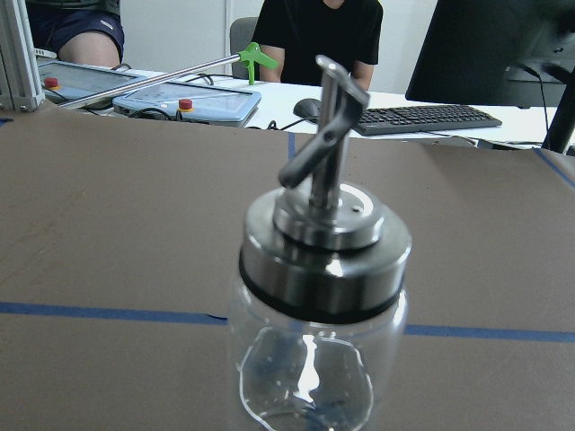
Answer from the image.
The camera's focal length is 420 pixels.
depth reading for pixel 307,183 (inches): 5
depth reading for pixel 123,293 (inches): 13
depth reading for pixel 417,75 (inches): 28
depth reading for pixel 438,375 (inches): 11
